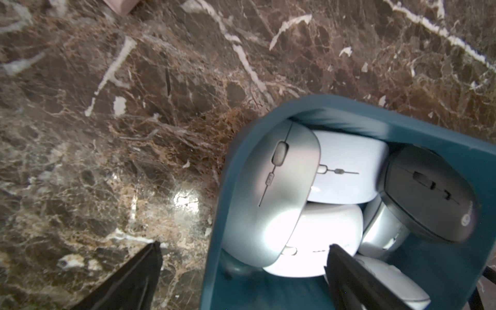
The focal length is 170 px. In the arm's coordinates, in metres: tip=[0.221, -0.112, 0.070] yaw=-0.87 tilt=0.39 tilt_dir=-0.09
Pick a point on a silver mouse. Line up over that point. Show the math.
Silver mouse: pixel (281, 165)
Going straight down, the gripper lands at: (223, 202)
Error right in the picture: about 0.034 m
Error up in the picture: about 0.038 m
Picture right, in the arm's axes = (cos(yaw), sin(yaw)) = (cos(-0.87), sin(-0.87)) = (0.645, -0.764)
Picture up, in the arm's axes = (-sin(yaw), cos(yaw)) = (0.764, 0.645)
Move = error right * picture right + error up * picture up = 0.034 * (0.645, -0.764) + 0.038 * (0.764, 0.645) = (0.051, -0.001) m
Target = tip + move = (0.221, -0.112) + (0.051, -0.001) = (0.272, -0.113) m
Length of the move = sqrt(0.051^2 + (-0.001)^2) = 0.051 m
Lined up already (within 0.02 m)? 0.051 >= 0.02, so no
